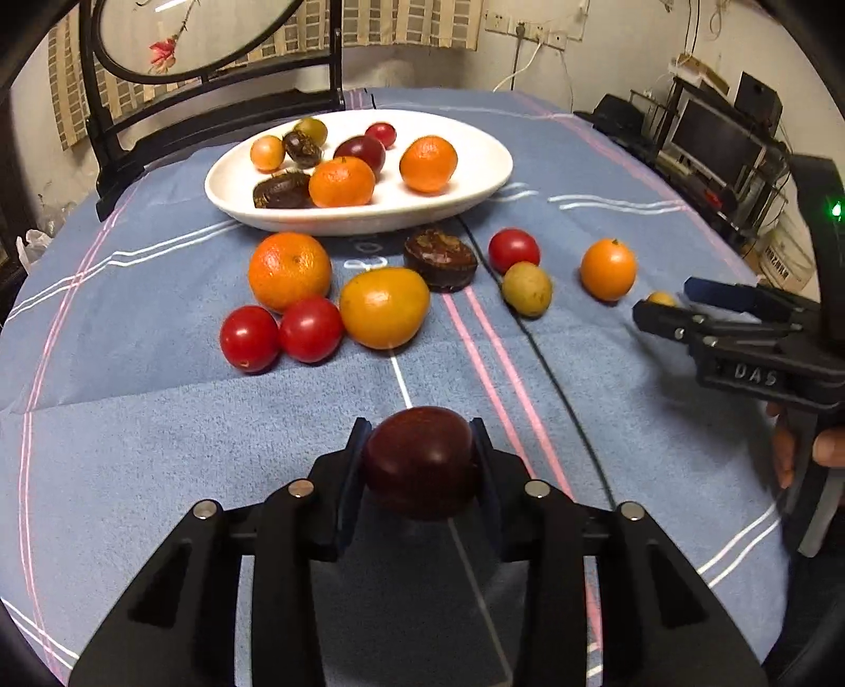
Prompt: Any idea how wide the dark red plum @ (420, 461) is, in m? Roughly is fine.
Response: I'd estimate 0.03 metres.

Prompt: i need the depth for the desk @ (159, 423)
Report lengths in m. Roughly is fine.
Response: Looks like 0.12 metres.

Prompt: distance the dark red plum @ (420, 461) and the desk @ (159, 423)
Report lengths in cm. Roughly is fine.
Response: Around 13 centimetres, point to point.

